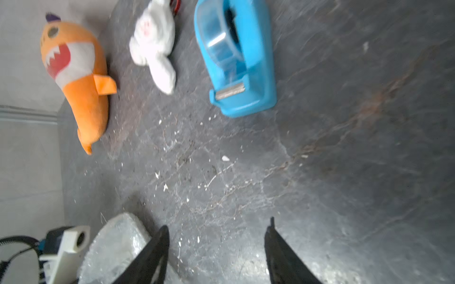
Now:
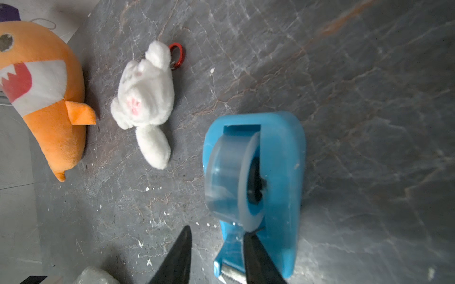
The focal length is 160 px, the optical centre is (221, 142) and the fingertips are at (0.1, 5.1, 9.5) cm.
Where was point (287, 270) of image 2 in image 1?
[269, 87]
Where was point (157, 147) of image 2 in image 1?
[165, 68]
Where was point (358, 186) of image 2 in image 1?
[307, 18]
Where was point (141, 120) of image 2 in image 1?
[151, 40]
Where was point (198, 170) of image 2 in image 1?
[197, 79]
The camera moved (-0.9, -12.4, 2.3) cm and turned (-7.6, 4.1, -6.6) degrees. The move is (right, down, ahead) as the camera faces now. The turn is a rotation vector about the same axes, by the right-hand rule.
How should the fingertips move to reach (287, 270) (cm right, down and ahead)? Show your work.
In image 1: (269, 87)
Lens distortion: small
Corrected for the turn = (269, 87) rotated by (7.6, -4.1, 6.6) degrees = (266, 69)
Parallax in y = 69 - 270 = -201 px
Pixels from centre = 69 - 142 = -73 px
Depth = (focal length × move down - pixels from centre × move ahead) / parallax = (160 × (-12.4) - (-73) × 2.3) / (-201) = (-1984 - (-167.9)) / (-201) = -1816.1 / (-201) = 9.0 cm
Right of the camera ≈ 3.8 cm
Down from the camera ≈ 6.8 cm
From the fingertips = (right, down, depth) - fingertips = (3.8, 6.8, 9.0) - (0.1, 5.1, 9.5) = (3.7, 1.7, -0.5) cm
Would the fingertips close on that exact spot? maybe
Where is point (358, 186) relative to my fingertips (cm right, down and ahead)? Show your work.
In image 1: (307, 18)
Lens distortion: small
Corrected for the turn = (307, 18) rotated by (7.6, -4.1, 6.6) degrees = (317, -2)
Parallax in y = -2 - 186 = -188 px
Pixels from centre = -2 - 142 = -144 px
Depth = (focal length × move down - pixels from centre × move ahead) / parallax = (160 × (-12.4) - (-144) × 2.3) / (-188) = (-1984 - (-331.2)) / (-188) = -1652.8 / (-188) = 8.8 cm
Right of the camera = (x - centre x) × depth / focal length = (358 - 221) × 8.8 / 160 = 7.5 cm
Down from the camera = (y - centre y) × depth / focal length = (186 - 142) × 8.8 / 160 = 2.4 cm
From the fingertips = (right, down, depth) - fingertips = (7.5, 2.4, 8.8) - (0.1, 5.1, 9.5) = (7.4, -2.7, -0.7) cm
Would the fingertips close on that exact spot? no
